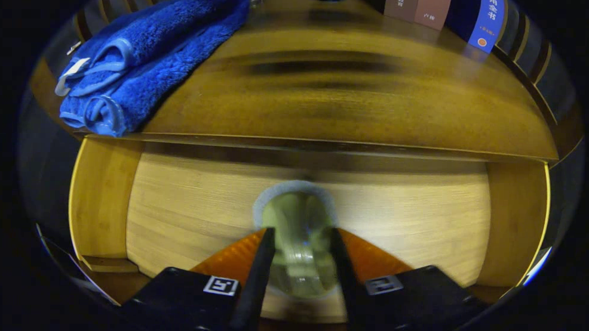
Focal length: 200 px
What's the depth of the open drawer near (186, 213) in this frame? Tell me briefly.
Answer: Maybe 191 mm.
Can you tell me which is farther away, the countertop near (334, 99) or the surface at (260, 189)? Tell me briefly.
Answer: The surface at (260, 189) is deeper.
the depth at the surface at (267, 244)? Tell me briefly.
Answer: The camera is 122 mm from the surface at (267, 244).
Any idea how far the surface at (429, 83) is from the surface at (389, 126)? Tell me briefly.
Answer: Somewhere around 51 mm.
